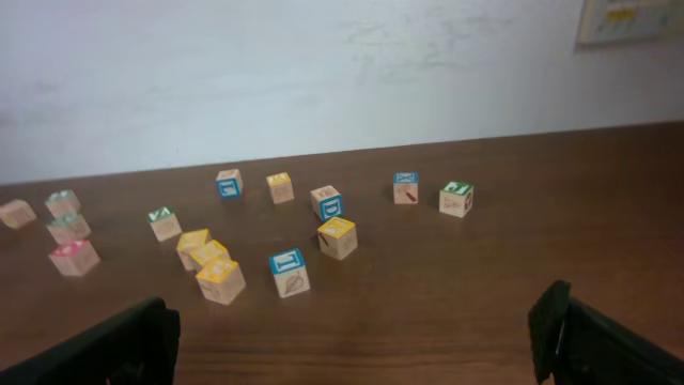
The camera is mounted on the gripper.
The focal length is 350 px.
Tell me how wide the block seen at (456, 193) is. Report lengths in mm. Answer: 38
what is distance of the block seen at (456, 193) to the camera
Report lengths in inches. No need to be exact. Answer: 16
